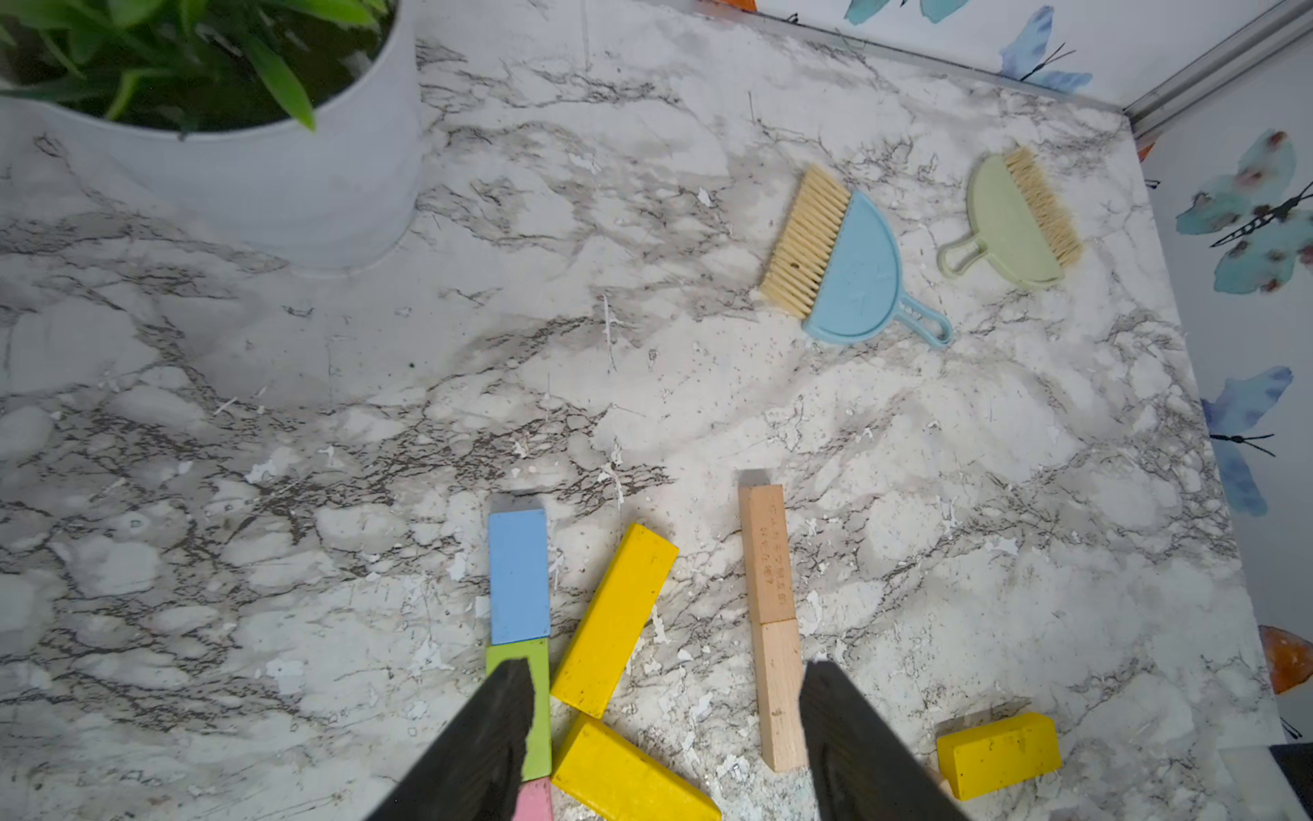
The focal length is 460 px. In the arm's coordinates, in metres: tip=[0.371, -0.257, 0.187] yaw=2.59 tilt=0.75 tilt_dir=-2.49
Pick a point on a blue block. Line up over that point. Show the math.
Blue block: pixel (518, 575)
Where the gripper would land: (565, 586)
Offset right in the picture ~ -0.026 m
Offset up in the picture ~ 0.008 m
Picture right, in the arm's axes = (cos(yaw), sin(yaw)) = (cos(2.59), sin(2.59)) = (-0.852, 0.524)
Picture up, in the arm's axes = (-sin(yaw), cos(yaw)) = (-0.524, -0.852)
Move = offset right * picture right + offset up * picture up = -0.026 * (-0.852, 0.524) + 0.008 * (-0.524, -0.852) = (0.018, -0.020) m
Goal = tip + move = (0.371, -0.257) + (0.018, -0.020) = (0.389, -0.277) m
Length of the move = sqrt(0.018**2 + (-0.020)**2) = 0.027 m
Lined up before the move (within 0.02 m)? 0.027 >= 0.02, so no
